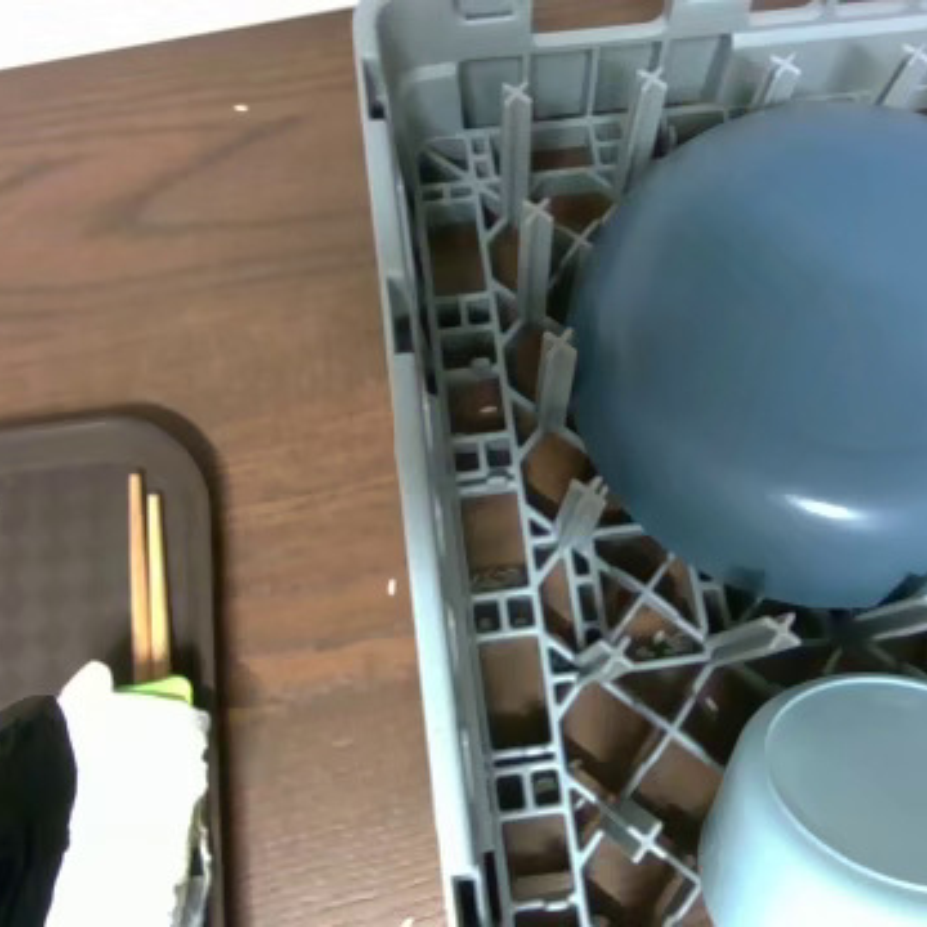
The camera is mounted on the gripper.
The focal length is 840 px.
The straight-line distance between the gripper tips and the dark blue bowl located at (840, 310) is 23 centimeters.
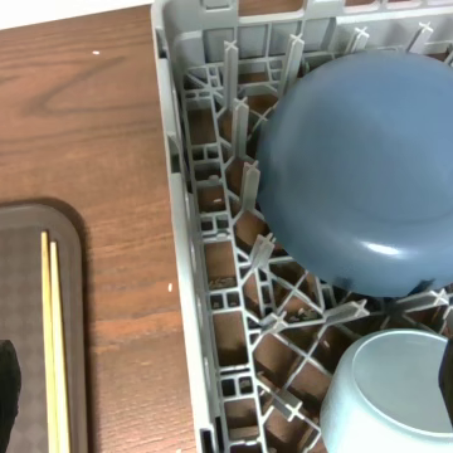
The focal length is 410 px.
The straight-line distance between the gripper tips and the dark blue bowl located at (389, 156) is 23 centimeters.
